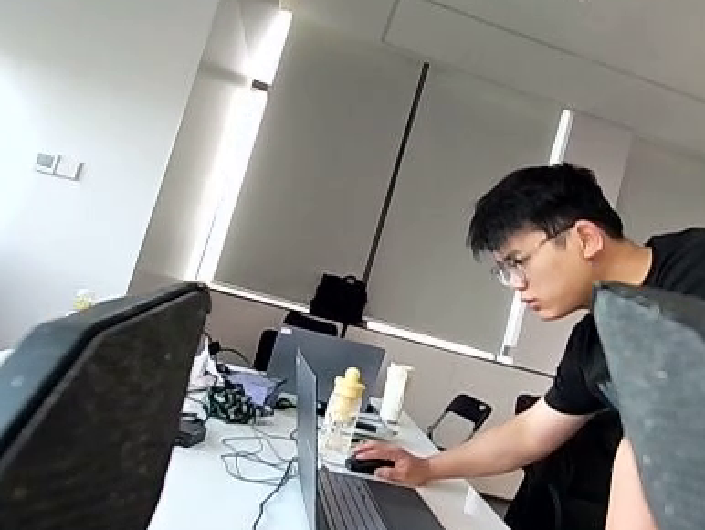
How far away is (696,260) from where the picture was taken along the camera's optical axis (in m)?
0.795

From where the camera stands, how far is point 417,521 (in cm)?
89.4

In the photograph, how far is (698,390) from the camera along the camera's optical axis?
0.219 ft

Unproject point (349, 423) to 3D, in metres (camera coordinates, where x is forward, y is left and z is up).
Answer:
(1.226, 0.004, -0.348)

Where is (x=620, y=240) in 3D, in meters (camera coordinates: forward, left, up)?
(0.885, -0.448, 0.042)

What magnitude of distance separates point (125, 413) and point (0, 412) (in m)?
0.017

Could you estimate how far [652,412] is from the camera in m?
0.077

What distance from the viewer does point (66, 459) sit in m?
0.070

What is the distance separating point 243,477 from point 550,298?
0.593m

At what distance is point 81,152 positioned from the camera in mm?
2169

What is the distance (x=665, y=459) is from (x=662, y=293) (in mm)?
25

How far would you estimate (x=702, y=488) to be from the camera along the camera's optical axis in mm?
66

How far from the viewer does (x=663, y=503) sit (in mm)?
75

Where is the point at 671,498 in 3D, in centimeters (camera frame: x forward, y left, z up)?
(7.3, -4.4, -3.3)

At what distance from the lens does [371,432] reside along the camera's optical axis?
4.735ft
